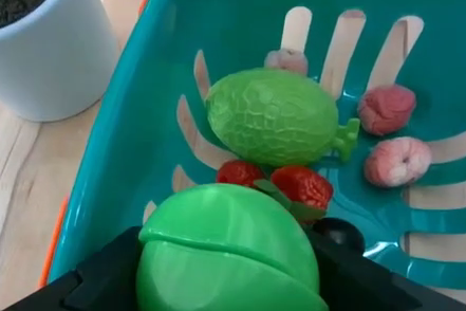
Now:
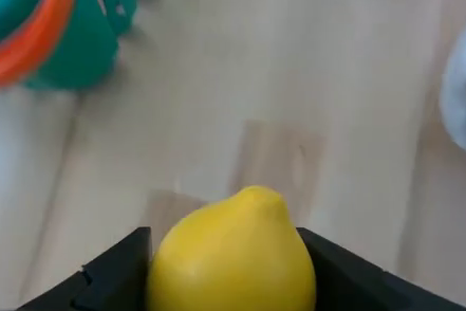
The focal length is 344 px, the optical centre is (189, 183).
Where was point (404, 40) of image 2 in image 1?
out of view
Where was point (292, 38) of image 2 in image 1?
out of view
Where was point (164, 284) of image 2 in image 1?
moved
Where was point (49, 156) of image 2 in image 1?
out of view
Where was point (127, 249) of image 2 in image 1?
on the gripper
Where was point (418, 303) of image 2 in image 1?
on the gripper
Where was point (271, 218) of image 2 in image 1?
moved
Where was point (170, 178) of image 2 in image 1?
out of view
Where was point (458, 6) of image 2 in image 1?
out of view
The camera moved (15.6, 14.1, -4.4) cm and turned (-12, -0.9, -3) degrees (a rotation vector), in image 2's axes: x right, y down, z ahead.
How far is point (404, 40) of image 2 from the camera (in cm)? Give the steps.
Same point in image 1: out of view, so can't triangulate
Estimated depth ≈ 18.9 cm
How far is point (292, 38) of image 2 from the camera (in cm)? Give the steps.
Same point in image 1: out of view, so can't triangulate
Estimated depth ≈ 19.9 cm
